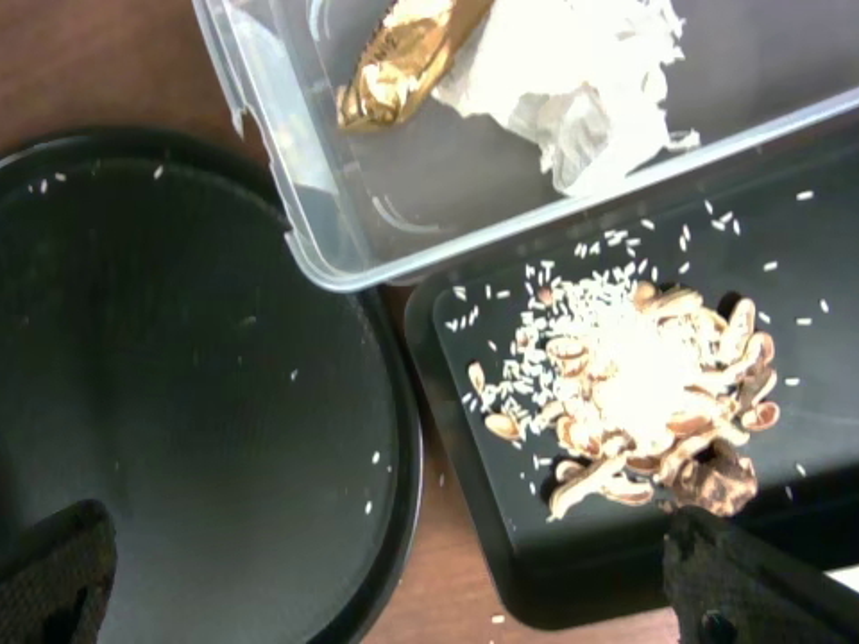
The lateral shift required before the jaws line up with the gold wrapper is 1.5 centimeters to the right.
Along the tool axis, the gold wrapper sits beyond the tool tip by 24.1 centimeters.
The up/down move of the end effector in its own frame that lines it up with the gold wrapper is 8.1 centimeters up.
